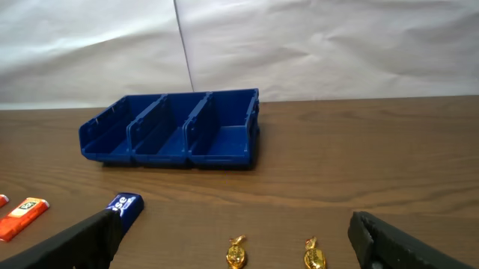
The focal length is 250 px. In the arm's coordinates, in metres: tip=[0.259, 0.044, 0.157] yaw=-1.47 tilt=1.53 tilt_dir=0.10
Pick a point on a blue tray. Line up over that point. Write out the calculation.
Blue tray: pixel (153, 116)
Where the gripper would land: below the image
Error right in the image ≈ -0.179 m
Error up in the image ≈ 0.340 m
Image right, in the arm's axes = (cos(yaw), sin(yaw)) = (cos(-1.47), sin(-1.47)) = (0.101, -0.995)
Image up, in the arm's axes = (-sin(yaw), cos(yaw)) = (0.995, 0.101)
Move = error right × image right + error up × image up = -0.179 × (0.101, -0.995) + 0.340 × (0.995, 0.101) = (0.320, 0.212) m
Goal = tip + move = (0.259, 0.044) + (0.320, 0.212) = (0.579, 0.256) m
Length of the move = √(0.320² + 0.212²) = 0.384 m
Lined up before the move (within 0.02 m)? 0.384 ≥ 0.02, so no
